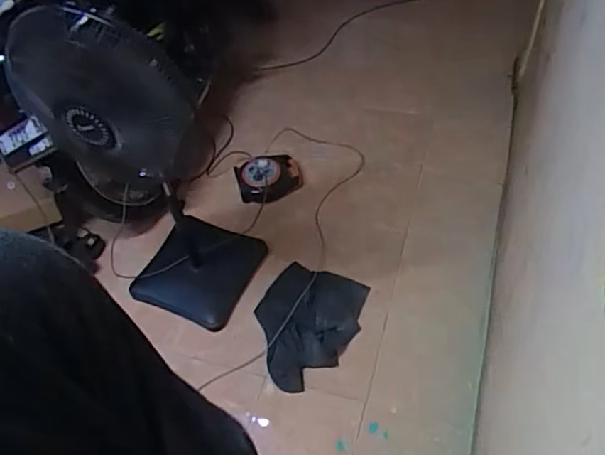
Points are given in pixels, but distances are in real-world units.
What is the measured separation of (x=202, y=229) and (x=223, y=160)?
0.314 metres

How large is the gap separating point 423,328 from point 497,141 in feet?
2.996

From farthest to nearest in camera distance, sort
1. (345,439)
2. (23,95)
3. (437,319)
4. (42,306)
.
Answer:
(437,319) > (345,439) > (23,95) > (42,306)

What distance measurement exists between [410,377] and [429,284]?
30.4cm

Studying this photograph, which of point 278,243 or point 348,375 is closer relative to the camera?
point 348,375

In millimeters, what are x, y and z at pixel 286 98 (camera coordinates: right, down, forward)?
(-65, -523, 2228)

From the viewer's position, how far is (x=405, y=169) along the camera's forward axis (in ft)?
7.053

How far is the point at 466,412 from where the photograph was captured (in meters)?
1.495

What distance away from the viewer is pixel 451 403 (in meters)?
1.517

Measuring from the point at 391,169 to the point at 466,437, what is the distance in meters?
1.052

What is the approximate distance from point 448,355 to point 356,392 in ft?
0.955

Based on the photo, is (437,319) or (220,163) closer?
(437,319)

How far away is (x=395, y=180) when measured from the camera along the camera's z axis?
2.152 metres

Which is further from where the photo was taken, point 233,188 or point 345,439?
point 233,188

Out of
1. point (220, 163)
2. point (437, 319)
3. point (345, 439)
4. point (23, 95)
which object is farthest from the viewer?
point (220, 163)

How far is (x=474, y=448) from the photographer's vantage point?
56.15 inches

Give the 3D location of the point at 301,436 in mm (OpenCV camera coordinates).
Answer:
(-3, 569, 1495)

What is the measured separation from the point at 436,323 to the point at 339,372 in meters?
0.331

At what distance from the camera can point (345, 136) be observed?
2.147 m

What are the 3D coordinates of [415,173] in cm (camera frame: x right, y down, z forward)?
(44.0, -21.0, 214.9)

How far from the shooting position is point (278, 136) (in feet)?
7.048

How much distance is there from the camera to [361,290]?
1.750 meters

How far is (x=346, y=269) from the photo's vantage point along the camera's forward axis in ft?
5.847
